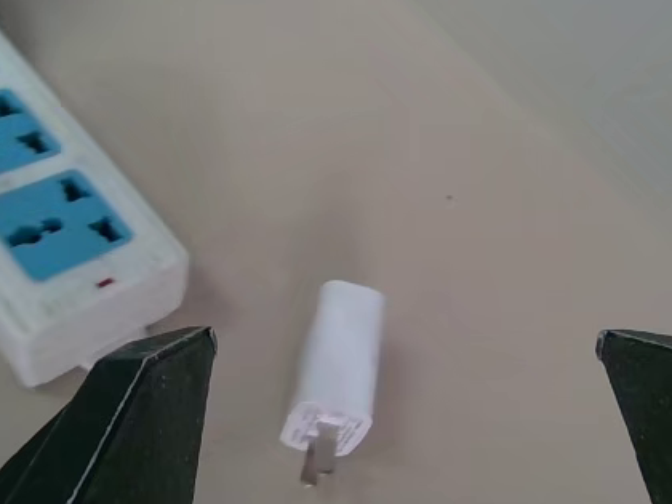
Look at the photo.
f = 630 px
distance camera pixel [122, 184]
It's about 211 millimetres away.
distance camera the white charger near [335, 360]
It's about 196 millimetres away.
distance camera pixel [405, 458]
It's about 215 millimetres away.
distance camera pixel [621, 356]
It's about 95 millimetres away.
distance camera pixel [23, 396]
It's about 201 millimetres away.
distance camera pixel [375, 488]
It's about 208 millimetres away.
